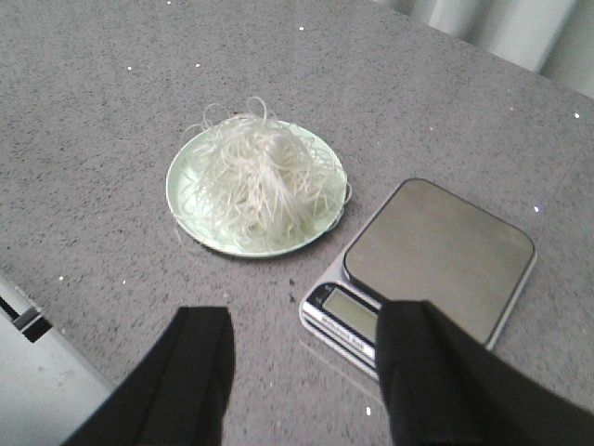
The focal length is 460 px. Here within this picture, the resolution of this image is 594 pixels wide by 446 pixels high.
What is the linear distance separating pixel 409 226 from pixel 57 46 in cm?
52.0

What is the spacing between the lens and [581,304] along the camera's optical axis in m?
0.430

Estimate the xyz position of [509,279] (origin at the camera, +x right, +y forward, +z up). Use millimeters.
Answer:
(186, 399, -58)

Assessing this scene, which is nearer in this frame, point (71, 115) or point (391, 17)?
point (71, 115)

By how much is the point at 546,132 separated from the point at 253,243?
0.400 meters

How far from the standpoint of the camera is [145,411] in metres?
0.081

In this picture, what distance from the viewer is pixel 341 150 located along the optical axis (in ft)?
1.743

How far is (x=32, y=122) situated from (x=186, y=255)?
26.3cm

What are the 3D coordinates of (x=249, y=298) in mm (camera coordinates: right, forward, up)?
(-41, 414, -78)

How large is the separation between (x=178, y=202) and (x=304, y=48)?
0.320 metres

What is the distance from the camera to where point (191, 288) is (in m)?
0.417

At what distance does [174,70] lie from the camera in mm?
602

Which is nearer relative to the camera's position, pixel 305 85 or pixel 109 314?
pixel 109 314

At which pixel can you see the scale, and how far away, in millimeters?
(436,260), 406 millimeters

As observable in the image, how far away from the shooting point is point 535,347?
1.318ft

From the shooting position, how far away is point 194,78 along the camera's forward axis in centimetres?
59.4

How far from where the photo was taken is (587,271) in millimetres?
452
